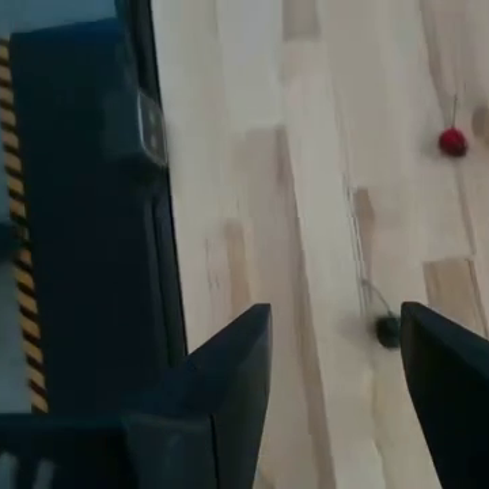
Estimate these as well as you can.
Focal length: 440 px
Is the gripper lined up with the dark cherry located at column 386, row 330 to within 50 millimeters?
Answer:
no
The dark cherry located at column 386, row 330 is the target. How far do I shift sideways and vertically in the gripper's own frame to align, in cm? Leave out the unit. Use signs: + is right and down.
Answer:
[5.3, 11.4]
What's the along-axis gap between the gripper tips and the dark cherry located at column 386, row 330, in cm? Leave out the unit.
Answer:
18.5
